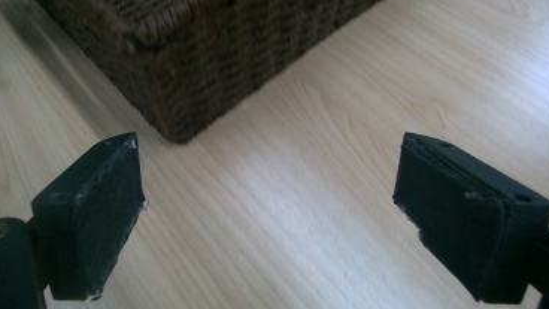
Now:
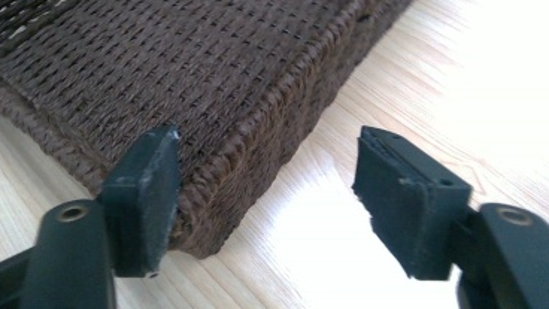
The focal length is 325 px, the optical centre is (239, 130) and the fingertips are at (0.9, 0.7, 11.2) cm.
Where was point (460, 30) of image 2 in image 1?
[455, 15]
